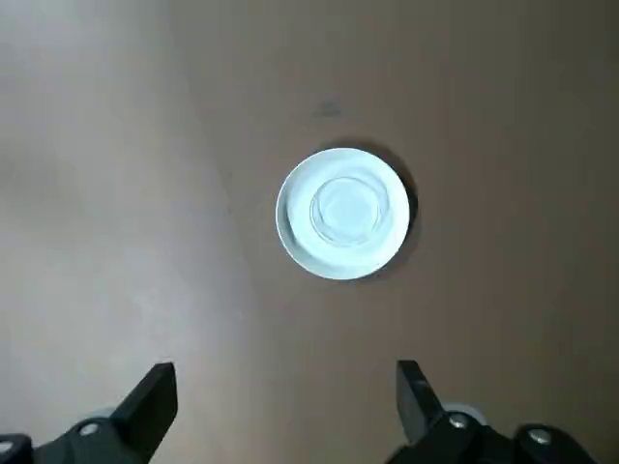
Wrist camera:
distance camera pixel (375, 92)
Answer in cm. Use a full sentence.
Pixel (375, 92) has a depth from the camera of 50.5 centimeters.

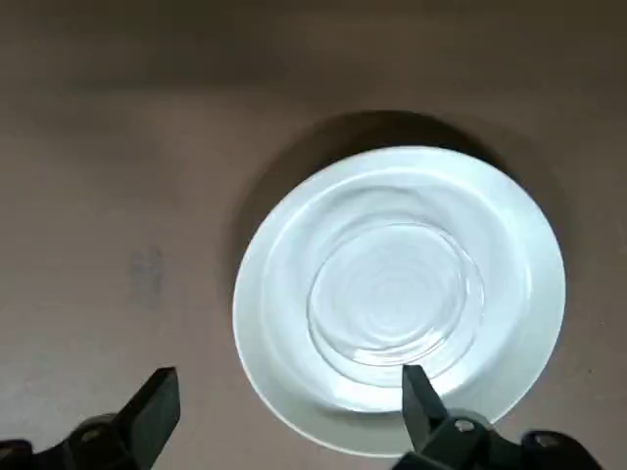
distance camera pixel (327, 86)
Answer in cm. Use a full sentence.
Pixel (327, 86) has a depth from the camera of 19.9 centimeters.

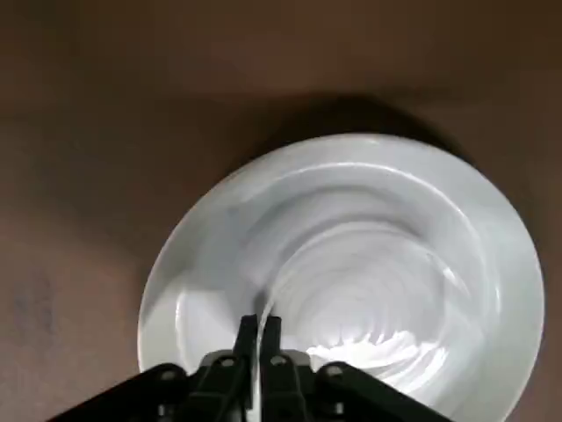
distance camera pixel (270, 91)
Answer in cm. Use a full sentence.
Pixel (270, 91) has a depth from the camera of 14.5 centimeters.

